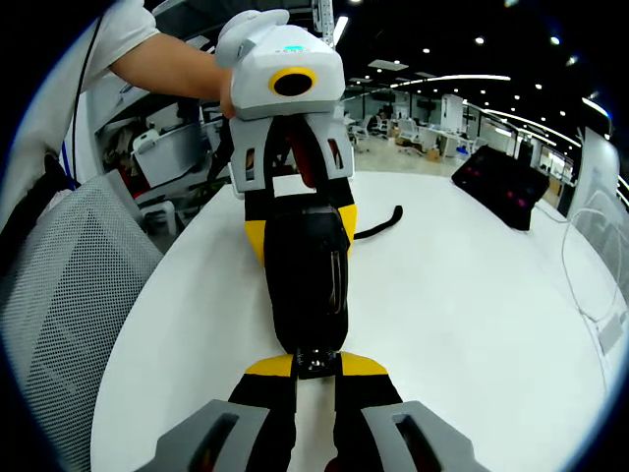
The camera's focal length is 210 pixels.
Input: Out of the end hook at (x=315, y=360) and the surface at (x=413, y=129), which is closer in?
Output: Closer: the end hook at (x=315, y=360)
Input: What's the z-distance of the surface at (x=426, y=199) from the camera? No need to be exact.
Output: It's about 32 centimetres away.
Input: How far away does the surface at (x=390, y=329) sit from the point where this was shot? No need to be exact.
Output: It's about 14 centimetres away.
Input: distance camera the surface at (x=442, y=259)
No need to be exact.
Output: I'd say 20 centimetres.
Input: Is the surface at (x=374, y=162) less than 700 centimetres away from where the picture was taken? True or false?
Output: True.
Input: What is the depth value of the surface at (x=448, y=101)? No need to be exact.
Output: I'd estimate 350 centimetres.
